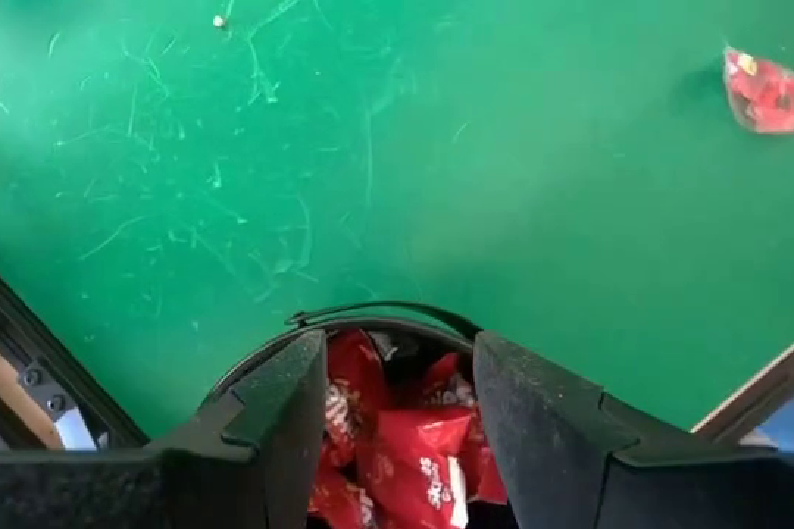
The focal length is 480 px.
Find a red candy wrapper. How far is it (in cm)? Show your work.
Pixel: (774, 100)
Edge pixels: (758, 131), (780, 65)
Size in the image = √((780 - 758)² + (131 - 65)²) = 70 px
Physical size ≈ 3.6 cm
Distance from the camera = focal length × physical size / size in the image = 480 × 3.6 / 70 = 24.7 cm
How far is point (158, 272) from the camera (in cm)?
29.2
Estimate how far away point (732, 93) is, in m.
0.260
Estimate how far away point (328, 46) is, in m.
0.278
